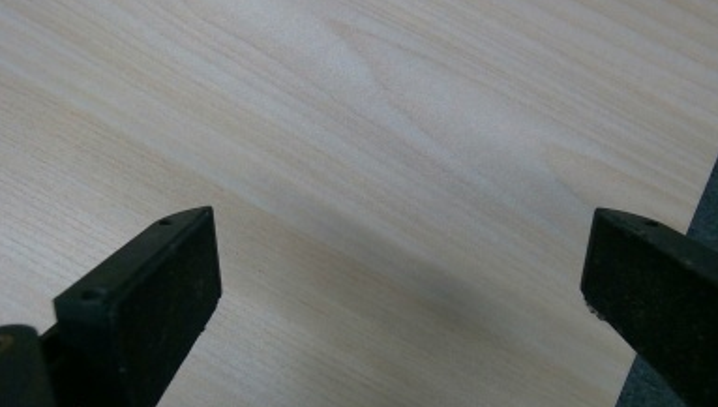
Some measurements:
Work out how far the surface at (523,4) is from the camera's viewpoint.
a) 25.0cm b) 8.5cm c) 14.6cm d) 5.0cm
c
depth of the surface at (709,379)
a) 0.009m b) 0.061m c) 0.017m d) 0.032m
b
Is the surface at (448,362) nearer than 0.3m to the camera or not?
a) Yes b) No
a
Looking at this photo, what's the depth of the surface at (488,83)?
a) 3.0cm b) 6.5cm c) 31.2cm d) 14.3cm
d
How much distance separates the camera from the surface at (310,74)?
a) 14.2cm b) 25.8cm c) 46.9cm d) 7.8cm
a
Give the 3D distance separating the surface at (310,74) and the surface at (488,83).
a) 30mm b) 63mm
b
